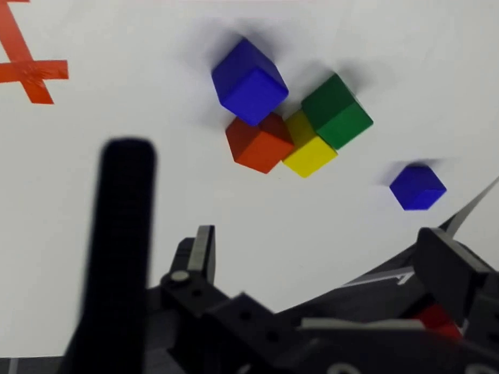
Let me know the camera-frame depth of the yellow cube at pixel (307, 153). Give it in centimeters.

41.5

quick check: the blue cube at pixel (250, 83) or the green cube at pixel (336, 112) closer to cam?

blue cube

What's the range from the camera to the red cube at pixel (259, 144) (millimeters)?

386

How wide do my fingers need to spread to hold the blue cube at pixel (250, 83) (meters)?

0.069

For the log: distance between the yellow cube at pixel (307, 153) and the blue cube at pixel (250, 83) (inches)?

4.9

